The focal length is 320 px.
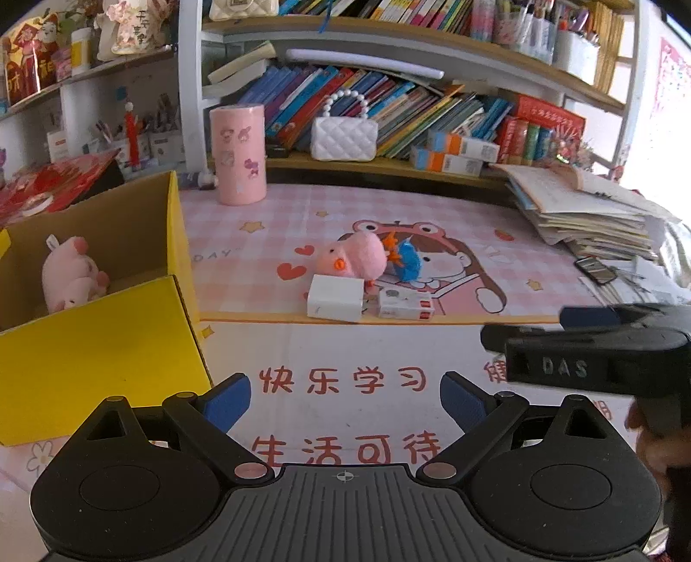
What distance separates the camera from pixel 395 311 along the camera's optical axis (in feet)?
1.02

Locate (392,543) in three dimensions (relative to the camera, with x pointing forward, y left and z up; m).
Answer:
(0.041, -0.007, -0.040)

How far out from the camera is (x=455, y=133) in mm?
592

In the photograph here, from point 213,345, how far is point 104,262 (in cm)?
18.9

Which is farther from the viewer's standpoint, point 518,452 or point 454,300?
point 454,300

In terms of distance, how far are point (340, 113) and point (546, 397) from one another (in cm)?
57.5

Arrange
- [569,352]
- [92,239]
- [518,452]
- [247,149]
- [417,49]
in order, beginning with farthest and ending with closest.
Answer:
[417,49], [247,149], [92,239], [569,352], [518,452]

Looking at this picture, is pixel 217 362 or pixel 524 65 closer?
pixel 217 362

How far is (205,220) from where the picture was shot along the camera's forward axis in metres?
0.45

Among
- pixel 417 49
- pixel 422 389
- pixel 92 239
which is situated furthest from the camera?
pixel 417 49

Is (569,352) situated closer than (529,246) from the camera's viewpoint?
Yes

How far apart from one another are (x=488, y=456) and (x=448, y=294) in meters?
0.30

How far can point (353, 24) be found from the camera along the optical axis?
40.5cm

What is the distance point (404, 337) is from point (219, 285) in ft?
0.66

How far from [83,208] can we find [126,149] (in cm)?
47.0

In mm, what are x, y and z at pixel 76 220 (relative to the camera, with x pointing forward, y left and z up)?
(255, 299, 87)

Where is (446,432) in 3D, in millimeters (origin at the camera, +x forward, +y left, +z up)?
(222, -76, -102)

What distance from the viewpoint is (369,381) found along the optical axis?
0.840ft

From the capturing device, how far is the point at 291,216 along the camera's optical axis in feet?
1.54

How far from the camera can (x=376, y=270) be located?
13.11 inches

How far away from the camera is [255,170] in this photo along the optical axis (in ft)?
1.54

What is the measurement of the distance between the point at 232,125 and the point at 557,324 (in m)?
0.52

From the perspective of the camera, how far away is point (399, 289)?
1.071 ft
